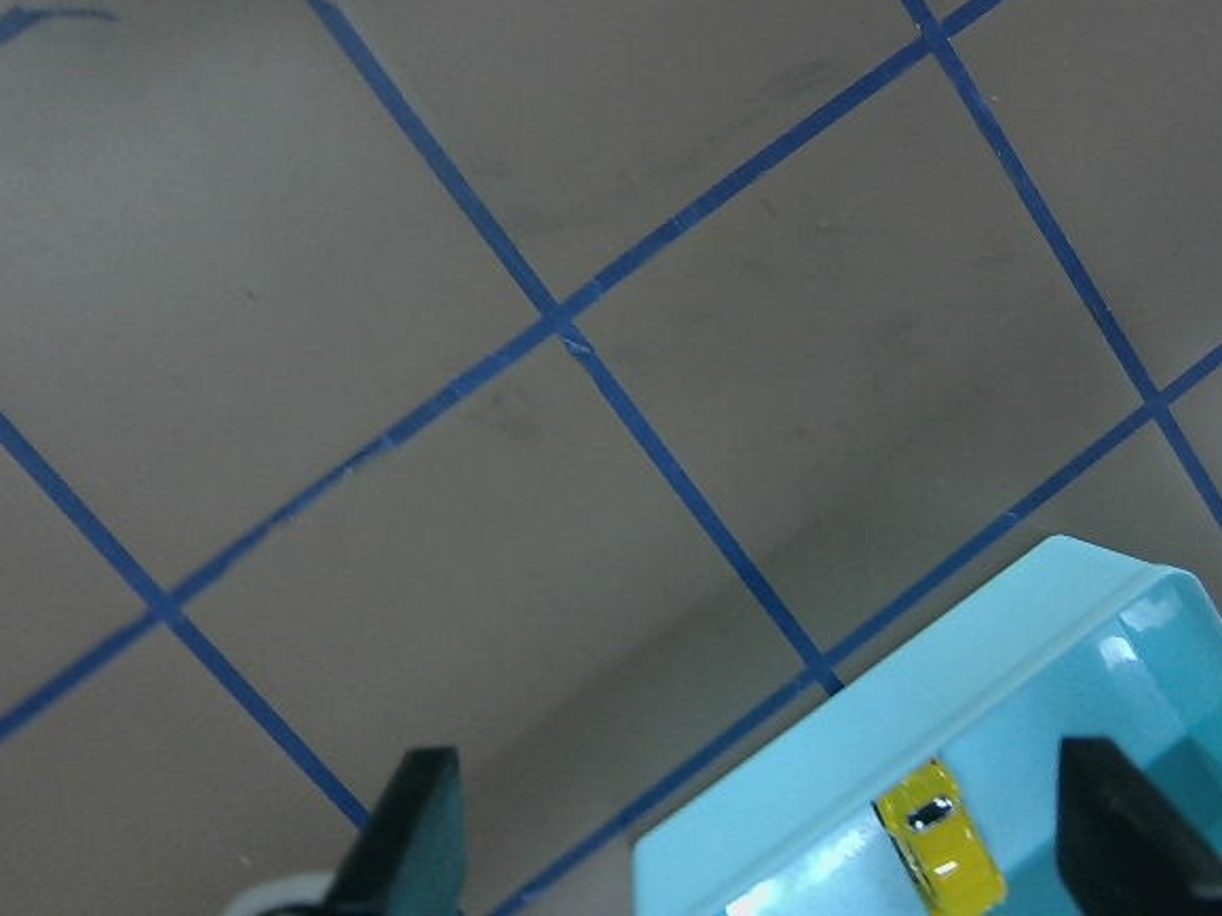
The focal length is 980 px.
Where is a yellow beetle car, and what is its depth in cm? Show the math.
Pixel: (925, 819)
Opposite edges: (905, 865), (976, 827)
Size in the image = sqrt((976 - 905)^2 + (865 - 827)^2) = 81 px
True size ≈ 4.4 cm
Depth = focal length * true size / size in the image = 980 * 4.4 / 81 = 53.2 cm
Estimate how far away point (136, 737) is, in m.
0.493
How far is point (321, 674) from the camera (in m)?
0.502
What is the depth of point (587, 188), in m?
0.484
